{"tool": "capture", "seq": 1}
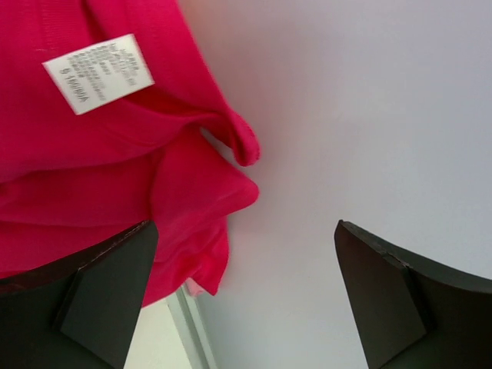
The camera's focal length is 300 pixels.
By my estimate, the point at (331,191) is 0.230 m from the camera.
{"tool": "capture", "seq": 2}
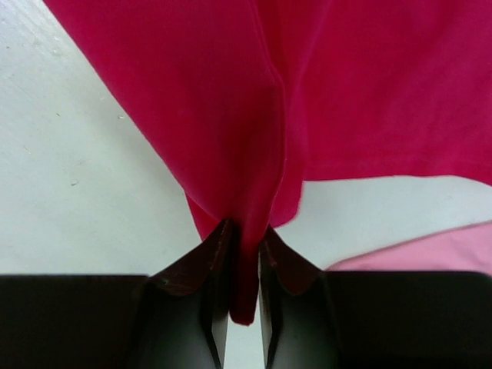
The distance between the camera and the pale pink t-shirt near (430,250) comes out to 0.279 m.
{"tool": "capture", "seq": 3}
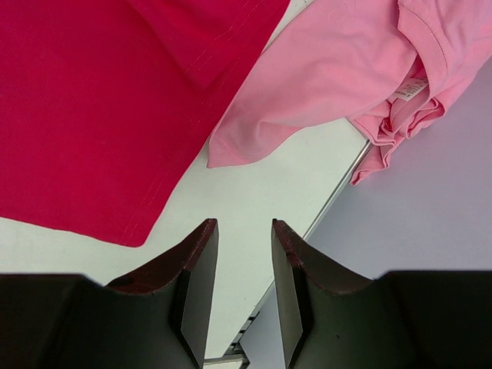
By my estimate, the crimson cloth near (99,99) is 0.223 m from the camera.
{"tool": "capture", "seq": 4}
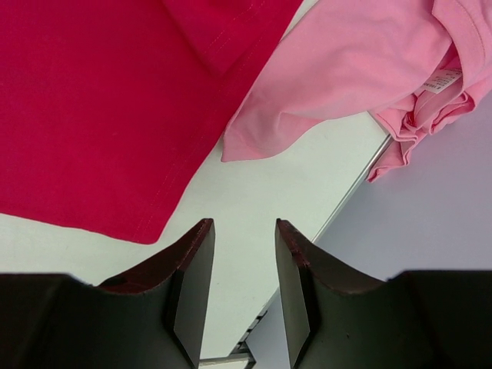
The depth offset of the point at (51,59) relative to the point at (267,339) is -0.311 m.
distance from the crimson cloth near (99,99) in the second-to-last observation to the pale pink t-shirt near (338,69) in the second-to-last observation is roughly 0.204 m
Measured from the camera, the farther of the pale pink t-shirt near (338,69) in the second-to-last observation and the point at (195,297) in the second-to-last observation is the pale pink t-shirt near (338,69) in the second-to-last observation.
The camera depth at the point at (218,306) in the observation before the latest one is 0.404 m.
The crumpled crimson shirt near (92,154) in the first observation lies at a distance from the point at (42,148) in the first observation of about 0.022 m.
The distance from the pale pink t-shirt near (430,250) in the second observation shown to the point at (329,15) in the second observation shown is 0.239 m.
